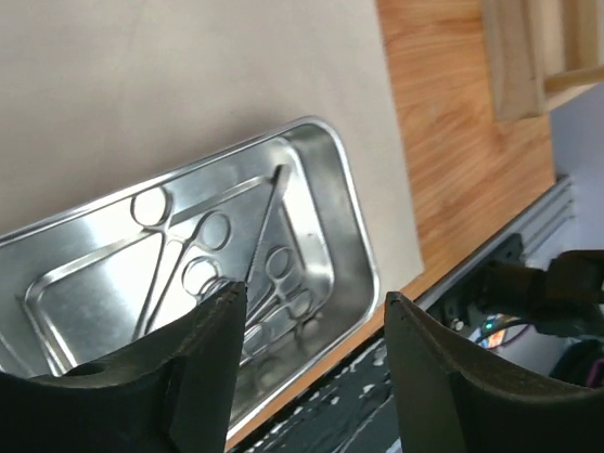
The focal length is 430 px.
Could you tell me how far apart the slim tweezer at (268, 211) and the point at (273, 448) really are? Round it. 7 inches
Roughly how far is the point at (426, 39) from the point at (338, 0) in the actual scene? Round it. 5 inches
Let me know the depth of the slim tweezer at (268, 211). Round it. 12 inches
